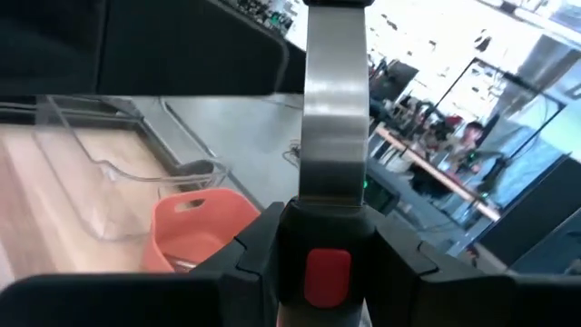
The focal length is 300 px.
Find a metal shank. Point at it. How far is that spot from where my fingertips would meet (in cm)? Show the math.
Where the fingertips would meet: at (319, 215), depth ≈ 10.9 cm
Metal shank: at (336, 114), depth ≈ 7.9 cm
Forward = object depth − fingertip depth = 7.9 − 10.9 = -3.0 cm
Right of the fingertips ≈ 0.2 cm
Down from the fingertips ≈ -3.2 cm
Total distance = √(forward² + right² + down²) = √((-3.0)² + 0.2² + (-3.2)²) = 4.4 cm
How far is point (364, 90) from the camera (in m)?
0.081
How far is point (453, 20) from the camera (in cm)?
325.3
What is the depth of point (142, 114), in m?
0.566
